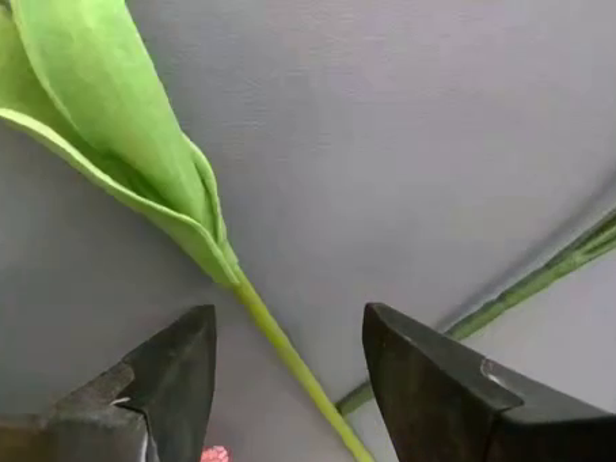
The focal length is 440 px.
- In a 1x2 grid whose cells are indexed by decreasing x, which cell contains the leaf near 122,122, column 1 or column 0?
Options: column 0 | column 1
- column 1
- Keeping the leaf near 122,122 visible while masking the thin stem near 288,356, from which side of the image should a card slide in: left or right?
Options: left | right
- right
